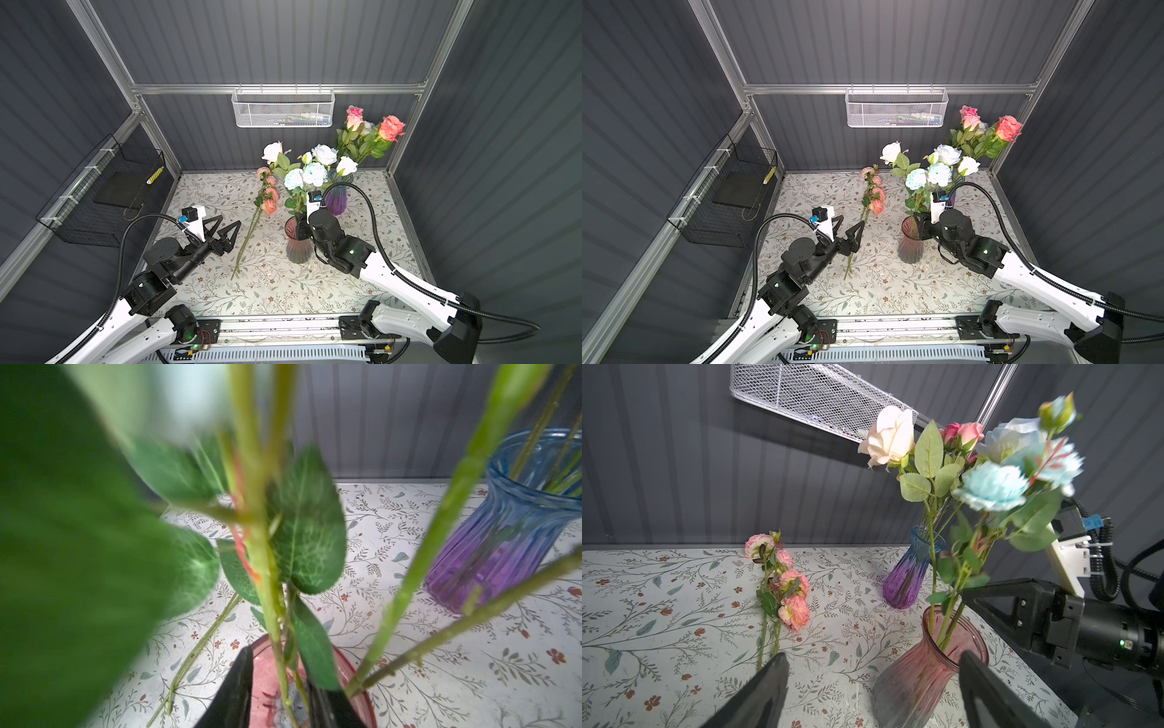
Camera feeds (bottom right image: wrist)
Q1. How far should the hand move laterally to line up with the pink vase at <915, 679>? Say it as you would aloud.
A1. right: sixty-five millimetres

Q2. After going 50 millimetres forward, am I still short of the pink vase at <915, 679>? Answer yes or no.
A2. yes

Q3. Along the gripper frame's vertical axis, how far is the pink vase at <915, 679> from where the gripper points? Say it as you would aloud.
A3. down: two hundred nine millimetres

